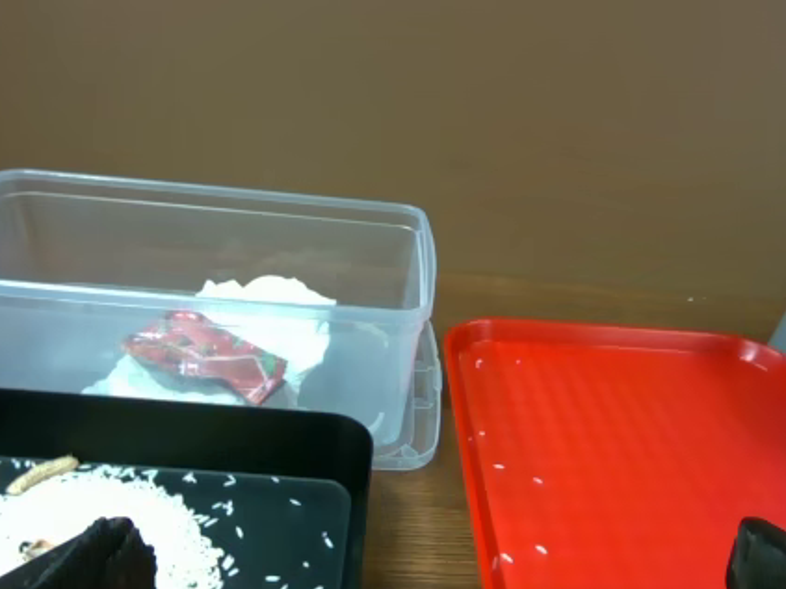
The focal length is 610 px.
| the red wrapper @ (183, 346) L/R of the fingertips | left |
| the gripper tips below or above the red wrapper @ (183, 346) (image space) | below |
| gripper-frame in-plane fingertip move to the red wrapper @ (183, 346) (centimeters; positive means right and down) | (-14, 7) |
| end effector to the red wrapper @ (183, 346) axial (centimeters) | 21 |
